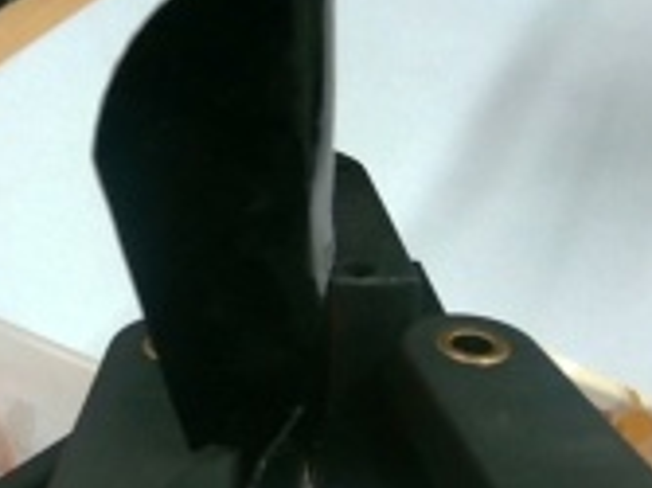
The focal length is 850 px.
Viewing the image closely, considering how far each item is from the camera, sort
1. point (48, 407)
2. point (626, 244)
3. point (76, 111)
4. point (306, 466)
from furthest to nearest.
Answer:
1. point (76, 111)
2. point (626, 244)
3. point (48, 407)
4. point (306, 466)

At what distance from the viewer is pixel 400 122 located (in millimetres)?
455

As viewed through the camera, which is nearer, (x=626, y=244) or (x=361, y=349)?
(x=361, y=349)

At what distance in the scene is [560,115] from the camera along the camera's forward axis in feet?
1.54

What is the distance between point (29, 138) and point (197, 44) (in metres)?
0.40

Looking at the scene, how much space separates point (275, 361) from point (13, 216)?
13.46 inches

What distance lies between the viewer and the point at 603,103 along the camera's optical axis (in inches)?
18.97

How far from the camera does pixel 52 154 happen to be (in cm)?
41.6

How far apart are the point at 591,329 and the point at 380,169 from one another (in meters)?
0.13

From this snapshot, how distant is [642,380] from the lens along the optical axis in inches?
13.16

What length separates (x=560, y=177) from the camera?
428 mm

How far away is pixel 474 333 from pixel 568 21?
0.52 meters

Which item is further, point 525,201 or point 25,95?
point 25,95

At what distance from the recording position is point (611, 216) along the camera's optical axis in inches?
16.07

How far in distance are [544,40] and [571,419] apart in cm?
49.5

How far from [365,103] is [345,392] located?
397 millimetres

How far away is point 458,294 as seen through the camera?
1.187 ft

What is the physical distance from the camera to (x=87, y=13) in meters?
0.53

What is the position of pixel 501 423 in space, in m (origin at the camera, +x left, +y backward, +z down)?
(-0.013, -0.067, 0.014)

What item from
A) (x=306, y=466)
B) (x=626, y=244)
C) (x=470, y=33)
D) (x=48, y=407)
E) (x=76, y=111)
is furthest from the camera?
(x=470, y=33)

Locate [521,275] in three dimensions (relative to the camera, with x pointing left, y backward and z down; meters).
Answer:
(-0.081, -0.373, 0.013)

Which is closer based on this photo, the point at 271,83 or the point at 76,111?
the point at 271,83

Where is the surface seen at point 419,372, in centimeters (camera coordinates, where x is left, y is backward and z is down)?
(-0.8, -7.4, 1.1)
